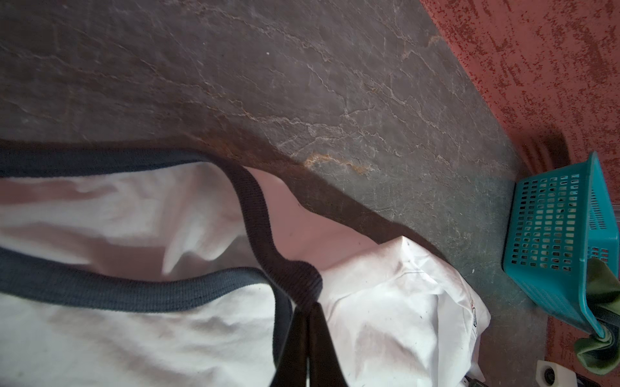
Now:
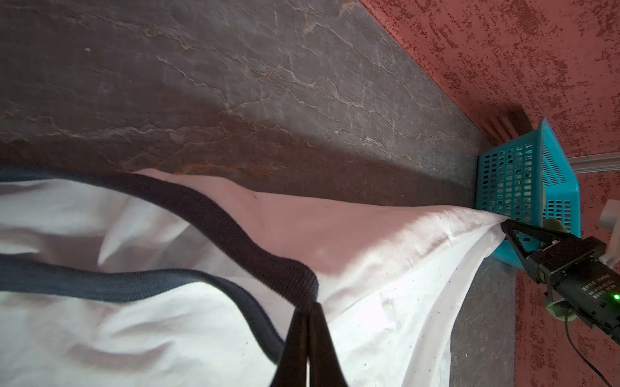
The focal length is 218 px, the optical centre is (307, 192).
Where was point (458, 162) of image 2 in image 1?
[507, 191]
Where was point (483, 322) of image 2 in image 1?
[516, 354]
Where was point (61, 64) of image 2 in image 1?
[251, 63]
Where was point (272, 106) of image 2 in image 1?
[375, 116]
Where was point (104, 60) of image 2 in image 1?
[276, 63]
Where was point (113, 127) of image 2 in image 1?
[275, 116]
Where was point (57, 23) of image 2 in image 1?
[253, 31]
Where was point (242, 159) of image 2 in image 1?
[351, 157]
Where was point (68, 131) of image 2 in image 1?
[249, 114]
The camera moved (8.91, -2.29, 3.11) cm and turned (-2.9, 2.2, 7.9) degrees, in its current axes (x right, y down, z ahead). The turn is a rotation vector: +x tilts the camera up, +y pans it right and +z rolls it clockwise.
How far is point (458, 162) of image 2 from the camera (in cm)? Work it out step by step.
Same point in image 1: (507, 191)
Lens distortion: small
Without the rotation = (507, 191) rotated by (2.9, -2.2, -7.9) degrees = (490, 154)
Parallax in x = 490 − 458 = 32 px
Pixels from centre = 490 − 307 = 183 px
Depth = (focal length × move right − pixels from centre × move ahead) ÷ parallax = (218 × 8.91 − 183 × 3.11) ÷ 32 = (1942.38 − 569.13) ÷ 32 = 1373.25 ÷ 32 = 42.9 cm
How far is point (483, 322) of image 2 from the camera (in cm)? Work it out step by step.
Same point in image 1: (516, 354)
Lens distortion: small, but non-square pixels can throw off triangulation
Depth by eye ≈ 45.5 cm
